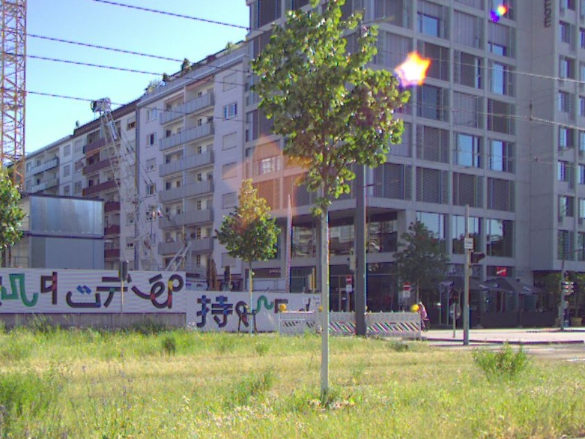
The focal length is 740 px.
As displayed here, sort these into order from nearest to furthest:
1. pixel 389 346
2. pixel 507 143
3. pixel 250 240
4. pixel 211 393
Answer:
pixel 211 393
pixel 389 346
pixel 250 240
pixel 507 143

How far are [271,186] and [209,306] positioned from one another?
2611 centimetres

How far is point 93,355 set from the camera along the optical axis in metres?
16.1

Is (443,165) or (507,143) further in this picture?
(507,143)

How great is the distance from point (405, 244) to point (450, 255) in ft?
31.7

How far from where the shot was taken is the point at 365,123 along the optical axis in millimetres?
9522

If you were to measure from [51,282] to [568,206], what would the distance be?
162 ft

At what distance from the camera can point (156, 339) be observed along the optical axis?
59.5 ft

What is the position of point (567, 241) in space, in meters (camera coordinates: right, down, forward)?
(22.73, 2.05, 68.43)

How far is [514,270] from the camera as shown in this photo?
66.7 metres

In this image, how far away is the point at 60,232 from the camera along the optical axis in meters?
52.5

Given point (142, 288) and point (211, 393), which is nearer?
point (211, 393)

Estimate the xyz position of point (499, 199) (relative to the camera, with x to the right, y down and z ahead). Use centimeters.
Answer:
(1677, -137, 6642)

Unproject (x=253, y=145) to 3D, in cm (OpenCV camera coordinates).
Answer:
(-359, -612, 6557)

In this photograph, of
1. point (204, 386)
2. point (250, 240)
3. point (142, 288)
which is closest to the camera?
point (204, 386)

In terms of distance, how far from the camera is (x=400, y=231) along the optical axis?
174ft

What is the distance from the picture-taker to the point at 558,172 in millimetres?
68781

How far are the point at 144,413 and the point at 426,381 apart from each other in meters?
5.23

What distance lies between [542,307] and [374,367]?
47775 mm

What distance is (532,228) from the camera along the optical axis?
67.5 m

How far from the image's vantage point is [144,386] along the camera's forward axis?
1067 cm

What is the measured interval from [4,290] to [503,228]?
160 ft

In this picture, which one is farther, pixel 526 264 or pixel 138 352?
pixel 526 264
